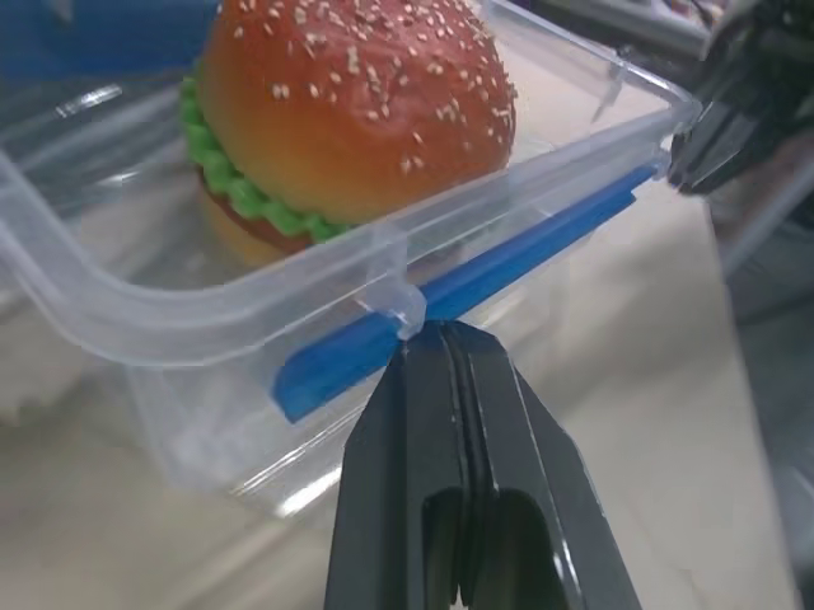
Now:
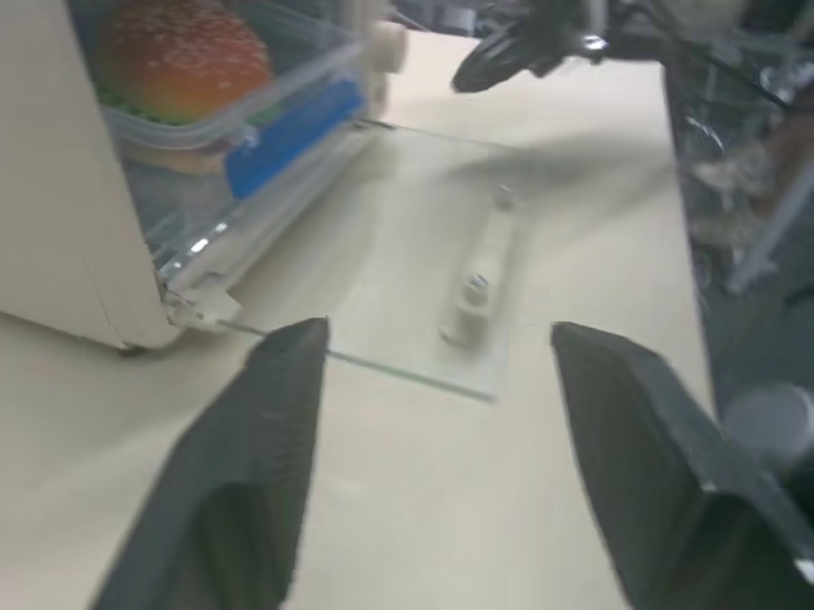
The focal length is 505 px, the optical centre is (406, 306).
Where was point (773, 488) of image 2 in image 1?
on the gripper
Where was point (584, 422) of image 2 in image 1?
on the gripper
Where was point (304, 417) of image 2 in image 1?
on the gripper
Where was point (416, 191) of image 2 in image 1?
hidden
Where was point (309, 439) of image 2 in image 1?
on the gripper
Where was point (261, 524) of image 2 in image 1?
on the gripper
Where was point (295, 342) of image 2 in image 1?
on the gripper
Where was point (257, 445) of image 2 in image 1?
on the gripper
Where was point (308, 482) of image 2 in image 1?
on the gripper
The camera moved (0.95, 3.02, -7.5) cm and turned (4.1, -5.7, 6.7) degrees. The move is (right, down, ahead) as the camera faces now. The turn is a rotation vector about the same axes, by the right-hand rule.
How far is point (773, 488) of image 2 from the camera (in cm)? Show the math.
Same point in image 1: it moves with the camera, so can't triangulate
Depth by eye ~ 5.9 cm
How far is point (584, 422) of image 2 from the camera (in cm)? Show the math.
Same point in image 1: it moves with the camera, so can't triangulate
Depth by eye ~ 8.5 cm
